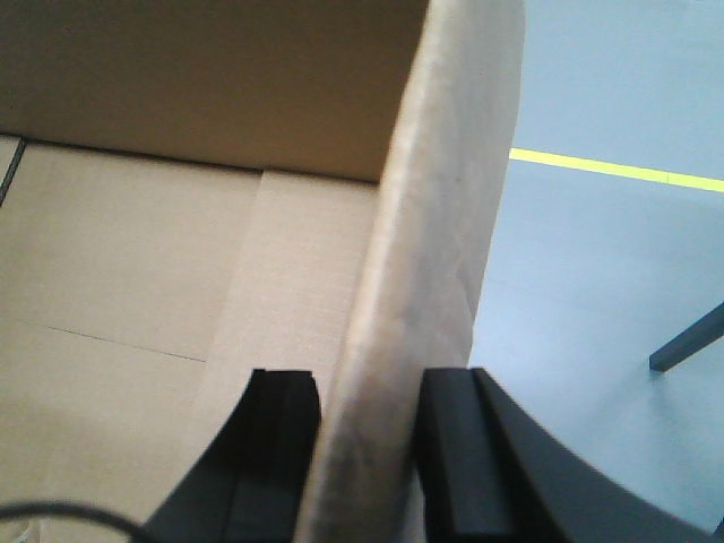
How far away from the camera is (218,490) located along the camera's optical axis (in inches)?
3.13

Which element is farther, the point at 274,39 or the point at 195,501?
the point at 274,39

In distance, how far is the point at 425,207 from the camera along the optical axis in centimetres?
10.9

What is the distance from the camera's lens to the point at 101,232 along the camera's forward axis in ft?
1.230

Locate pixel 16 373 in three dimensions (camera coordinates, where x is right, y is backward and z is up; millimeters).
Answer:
(-216, -350, -76)

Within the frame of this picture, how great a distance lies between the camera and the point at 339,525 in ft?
0.279

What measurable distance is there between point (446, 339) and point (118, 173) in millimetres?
321

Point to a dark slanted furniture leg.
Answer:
[690, 339]

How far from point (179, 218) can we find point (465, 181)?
270 mm

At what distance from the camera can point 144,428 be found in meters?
0.328

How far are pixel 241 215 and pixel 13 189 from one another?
0.176m

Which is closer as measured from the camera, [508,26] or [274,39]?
[508,26]

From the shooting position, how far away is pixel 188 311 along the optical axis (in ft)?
1.137

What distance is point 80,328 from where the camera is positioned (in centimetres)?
35.5

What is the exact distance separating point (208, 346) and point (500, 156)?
0.215m

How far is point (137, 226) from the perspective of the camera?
0.371m

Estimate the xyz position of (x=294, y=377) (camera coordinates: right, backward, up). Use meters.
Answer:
(-0.013, -0.109, -0.024)

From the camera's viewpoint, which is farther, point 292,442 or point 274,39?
point 274,39
